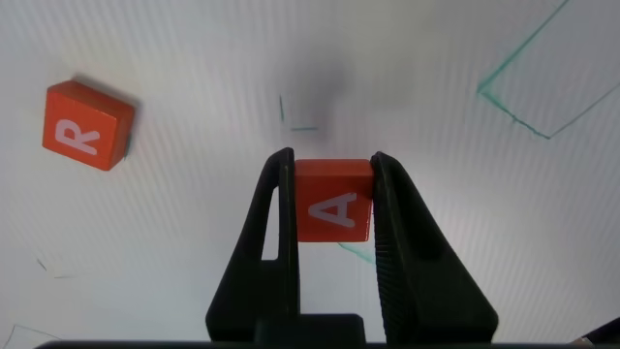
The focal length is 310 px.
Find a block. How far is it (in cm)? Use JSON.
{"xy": [333, 202], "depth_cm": 11.4}
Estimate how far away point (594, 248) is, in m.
0.18
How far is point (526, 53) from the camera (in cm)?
13.1
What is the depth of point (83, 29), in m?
0.13
